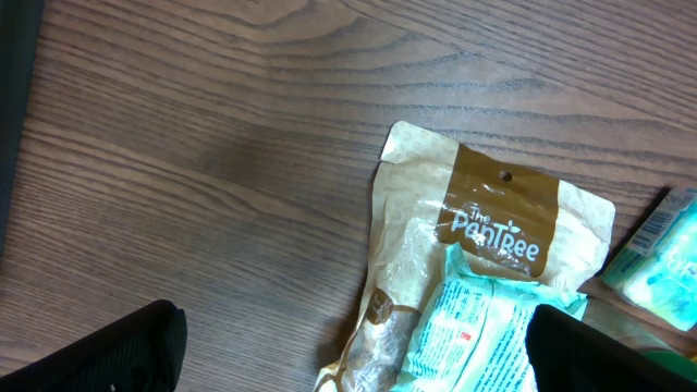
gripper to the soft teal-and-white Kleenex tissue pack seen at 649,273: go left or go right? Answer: right
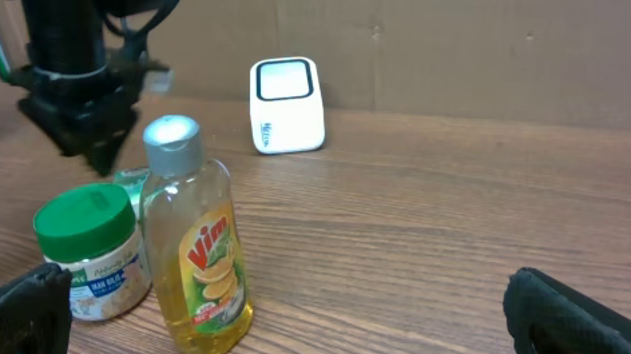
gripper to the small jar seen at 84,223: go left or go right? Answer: left
